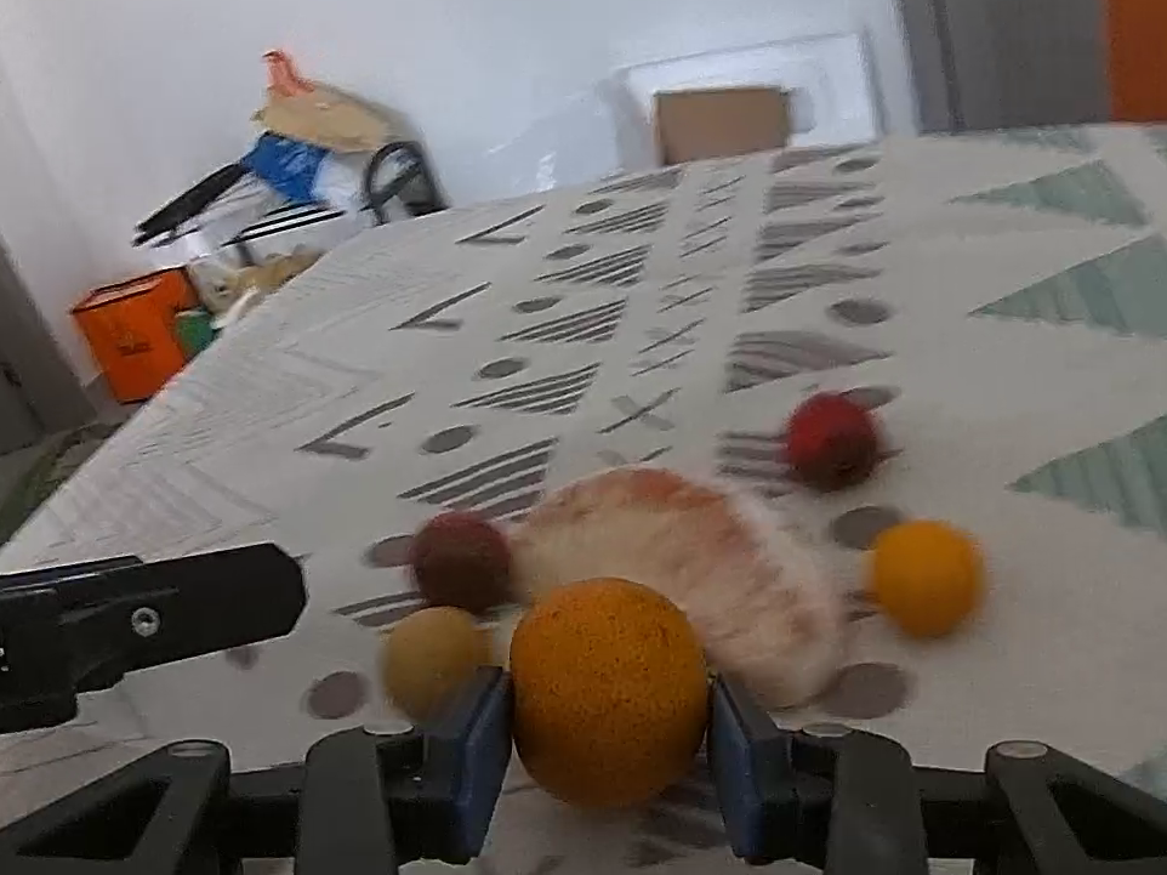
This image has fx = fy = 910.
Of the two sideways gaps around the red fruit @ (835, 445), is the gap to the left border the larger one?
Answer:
yes
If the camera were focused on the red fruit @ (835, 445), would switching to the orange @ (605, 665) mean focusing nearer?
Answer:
yes
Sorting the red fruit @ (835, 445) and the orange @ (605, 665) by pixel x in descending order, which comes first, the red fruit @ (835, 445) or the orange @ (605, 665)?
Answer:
the red fruit
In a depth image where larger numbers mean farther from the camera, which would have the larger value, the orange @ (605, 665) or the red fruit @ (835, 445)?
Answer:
the red fruit
